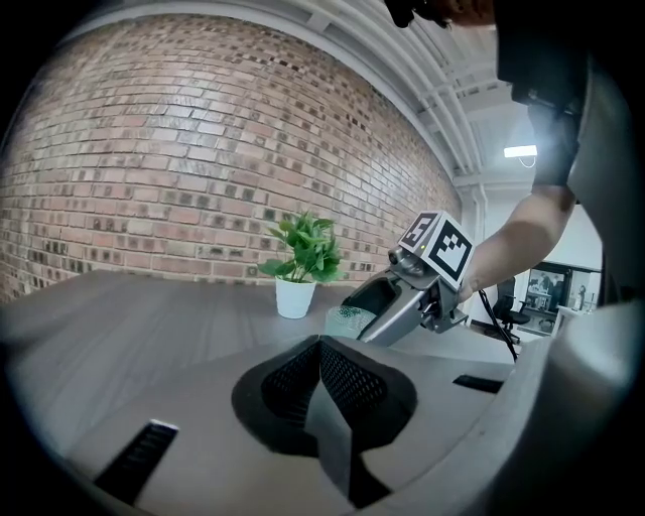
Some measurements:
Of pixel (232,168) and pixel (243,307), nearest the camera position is pixel (243,307).
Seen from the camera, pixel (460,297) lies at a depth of 15 centimetres.
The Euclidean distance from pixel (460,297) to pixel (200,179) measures 76 centimetres.
